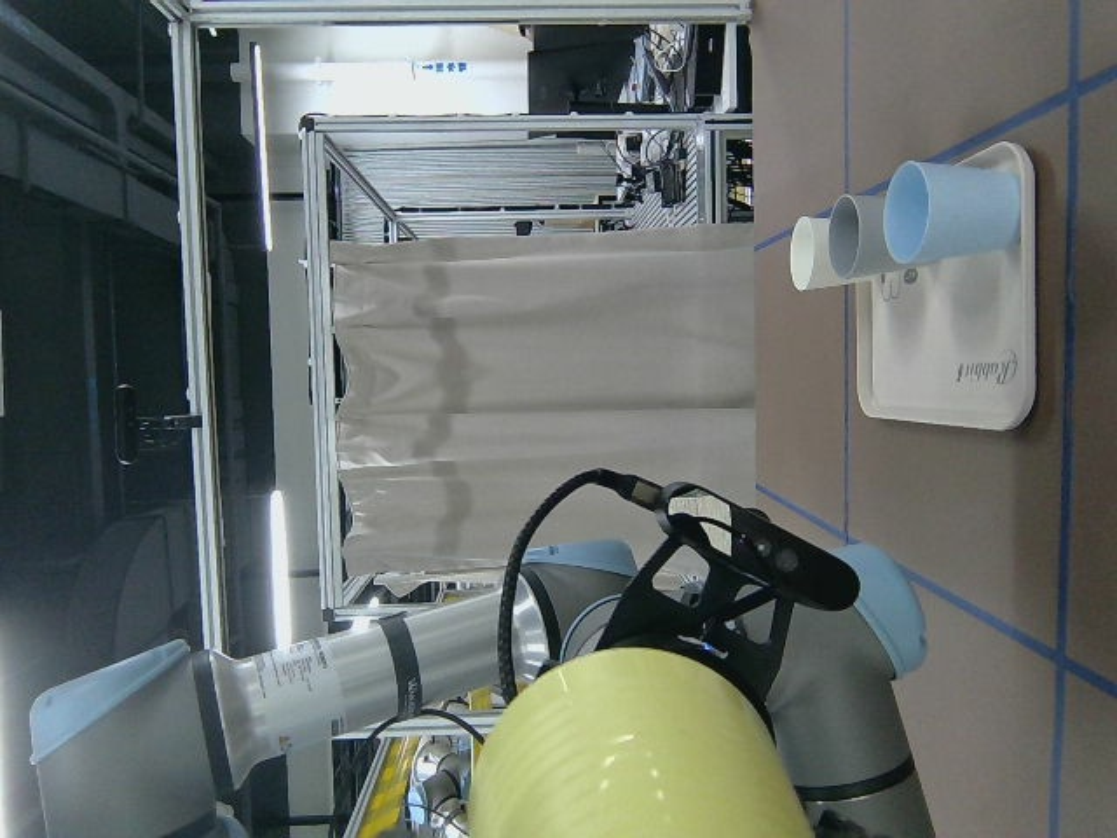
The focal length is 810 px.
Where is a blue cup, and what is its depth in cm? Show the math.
Pixel: (945, 210)
Endpoints: (952, 166), (952, 255)
Size in pixels = 255 − 166 = 89 px
True size ≈ 6.4 cm
Depth = focal length × true size / size in pixels = 810 × 6.4 / 89 = 58.2 cm
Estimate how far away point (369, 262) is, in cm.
190.6
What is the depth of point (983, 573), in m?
0.679
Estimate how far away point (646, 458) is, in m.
1.939
